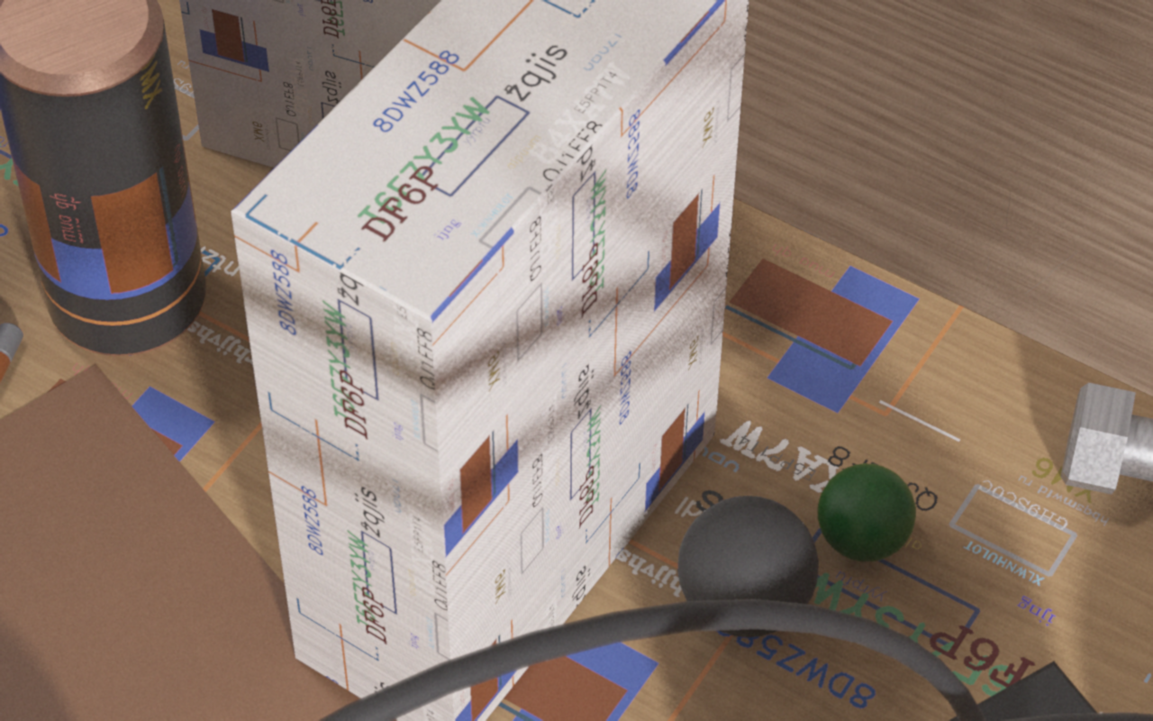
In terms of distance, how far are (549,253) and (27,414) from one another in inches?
10.49

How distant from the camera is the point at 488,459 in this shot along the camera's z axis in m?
0.724

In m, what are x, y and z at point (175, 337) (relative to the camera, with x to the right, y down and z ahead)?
(-0.132, -0.008, 0.906)

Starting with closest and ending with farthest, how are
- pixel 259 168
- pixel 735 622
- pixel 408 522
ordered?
pixel 735 622 < pixel 408 522 < pixel 259 168

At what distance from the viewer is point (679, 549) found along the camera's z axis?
833mm

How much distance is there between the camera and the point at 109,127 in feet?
2.679

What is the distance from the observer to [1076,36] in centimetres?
199.9

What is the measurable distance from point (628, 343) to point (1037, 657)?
0.171m

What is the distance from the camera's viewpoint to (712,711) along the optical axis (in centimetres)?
82.7

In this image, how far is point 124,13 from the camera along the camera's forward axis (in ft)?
2.677

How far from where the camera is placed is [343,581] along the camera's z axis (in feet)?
2.552

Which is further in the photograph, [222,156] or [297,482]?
[222,156]

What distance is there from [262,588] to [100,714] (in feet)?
0.209

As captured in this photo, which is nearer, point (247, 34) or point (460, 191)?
point (460, 191)

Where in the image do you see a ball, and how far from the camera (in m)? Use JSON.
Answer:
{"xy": [748, 556], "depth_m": 0.812}

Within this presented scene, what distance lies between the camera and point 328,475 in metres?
0.737

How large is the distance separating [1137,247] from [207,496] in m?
1.130

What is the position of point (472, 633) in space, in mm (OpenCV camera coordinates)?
(-29, 77, 777)
